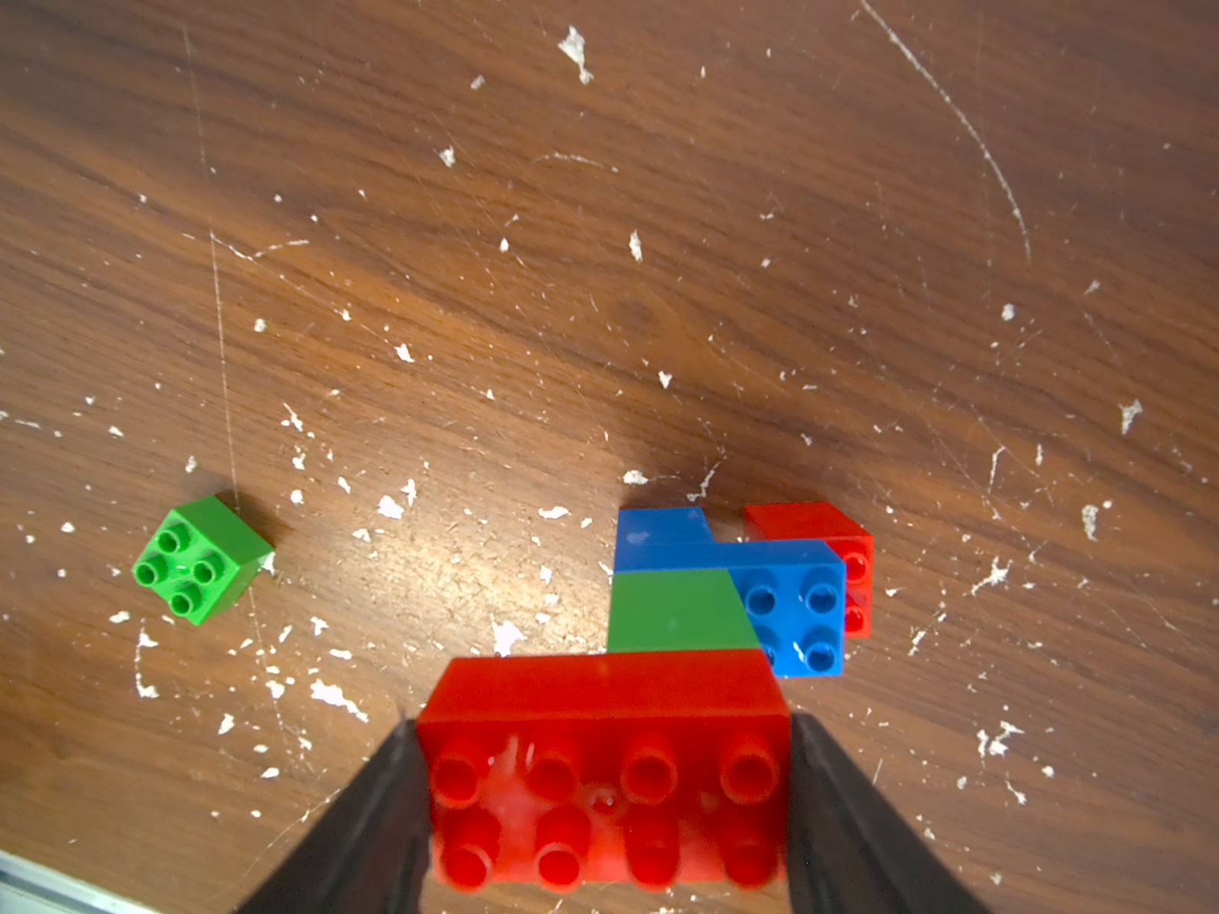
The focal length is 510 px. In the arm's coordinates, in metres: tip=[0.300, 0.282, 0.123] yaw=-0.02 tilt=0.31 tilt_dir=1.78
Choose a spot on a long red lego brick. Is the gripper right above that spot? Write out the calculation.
Long red lego brick: pixel (610, 766)
Spot straight below the gripper: (595, 753)
Error right in the picture ≈ 0.003 m
Error up in the picture ≈ 0.007 m (measured parallel to the ground, though from here the point appears below the landing spot)
Picture right, in the arm's axes = (cos(yaw), sin(yaw)) = (cos(-0.02), sin(-0.02)) = (1.000, -0.020)
Picture up, in the arm's axes = (-sin(yaw), cos(yaw)) = (0.020, 1.000)
Move = error right × picture right + error up × picture up = 0.003 × (1.000, -0.020) + 0.007 × (0.020, 1.000) = (0.003, 0.007) m
Target = tip + move = (0.300, 0.282) + (0.003, 0.007) = (0.303, 0.289) m
Distance to move = √(0.003² + 0.007²) = 0.008 m
Lined up (within 0.02 m)? 0.008 < 0.02, so yes
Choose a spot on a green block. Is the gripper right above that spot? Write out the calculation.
Green block: pixel (199, 563)
Spot straight below the gripper: (595, 753)
Error right in the picture ≈ -0.153 m
Error up in the picture ≈ -0.001 m
Picture right, in the arm's axes = (cos(yaw), sin(yaw)) = (cos(-0.02), sin(-0.02)) = (1.000, -0.020)
Picture up, in the arm's axes = (-sin(yaw), cos(yaw)) = (0.020, 1.000)
Move = error right × picture right + error up × picture up = -0.153 × (1.000, -0.020) + (-0.001) × (0.020, 1.000) = (-0.153, 0.002) m
Target = tip + move = (0.300, 0.282) + (-0.153, 0.002) = (0.147, 0.284) m
Distance to move = √((-0.153)² + 0.002²) = 0.153 m
Lined up (within 0.02 m)? 0.153 ≥ 0.02, so no
